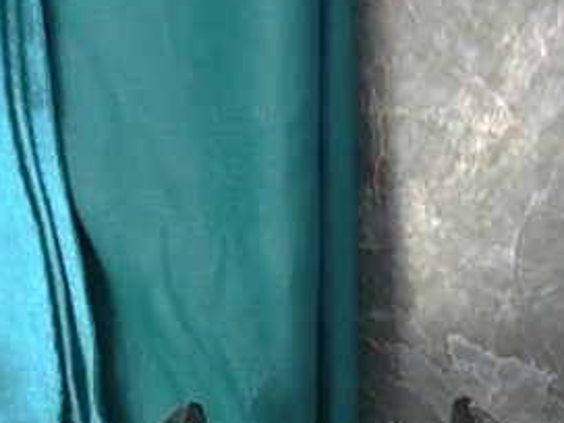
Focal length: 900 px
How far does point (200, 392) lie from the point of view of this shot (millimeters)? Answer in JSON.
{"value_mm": 179}

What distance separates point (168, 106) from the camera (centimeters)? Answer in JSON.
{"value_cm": 18}

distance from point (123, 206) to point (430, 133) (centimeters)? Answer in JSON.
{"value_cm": 7}

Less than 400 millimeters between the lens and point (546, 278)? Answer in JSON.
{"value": true}

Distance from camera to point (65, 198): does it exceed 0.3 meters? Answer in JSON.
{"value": false}

